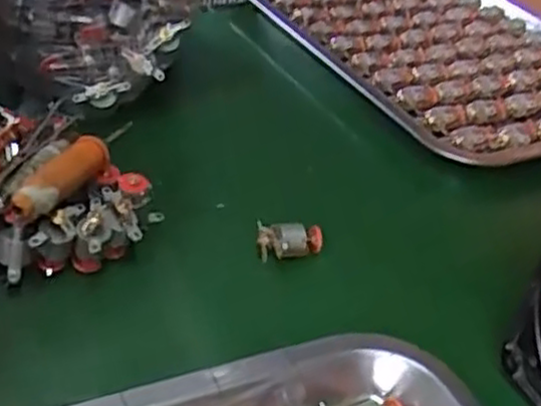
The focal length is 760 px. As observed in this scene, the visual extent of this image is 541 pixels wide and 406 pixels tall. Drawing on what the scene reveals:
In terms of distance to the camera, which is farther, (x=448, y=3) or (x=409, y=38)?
(x=448, y=3)

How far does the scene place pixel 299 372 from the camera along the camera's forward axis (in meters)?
0.32

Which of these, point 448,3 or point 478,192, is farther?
point 448,3

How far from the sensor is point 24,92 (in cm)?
48.7

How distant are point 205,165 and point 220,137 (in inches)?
1.50

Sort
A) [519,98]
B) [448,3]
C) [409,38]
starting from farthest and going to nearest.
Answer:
[448,3] → [409,38] → [519,98]

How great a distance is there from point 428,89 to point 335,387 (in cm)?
29.7

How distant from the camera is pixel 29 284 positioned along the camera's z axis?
0.36 meters

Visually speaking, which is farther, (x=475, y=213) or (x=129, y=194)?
(x=475, y=213)

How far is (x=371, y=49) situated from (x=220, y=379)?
1.216 feet

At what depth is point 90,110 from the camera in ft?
1.57

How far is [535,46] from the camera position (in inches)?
25.59

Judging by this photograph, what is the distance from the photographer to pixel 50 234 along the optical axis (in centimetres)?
35.1

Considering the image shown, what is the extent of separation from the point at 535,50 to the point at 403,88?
0.524 feet

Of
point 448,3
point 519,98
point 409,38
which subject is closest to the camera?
point 519,98

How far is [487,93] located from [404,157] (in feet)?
0.37

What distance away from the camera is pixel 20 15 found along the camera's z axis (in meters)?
0.44

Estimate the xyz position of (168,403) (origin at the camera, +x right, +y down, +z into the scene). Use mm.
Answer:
(-40, 77, 293)

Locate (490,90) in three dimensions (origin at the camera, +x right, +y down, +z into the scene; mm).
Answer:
(164, -83, 563)

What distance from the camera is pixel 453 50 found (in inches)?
24.39

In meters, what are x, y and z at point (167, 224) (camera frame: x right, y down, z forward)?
(-0.056, 0.012, 0.409)

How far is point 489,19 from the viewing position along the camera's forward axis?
2.267 feet

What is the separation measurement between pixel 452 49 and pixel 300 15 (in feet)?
0.43
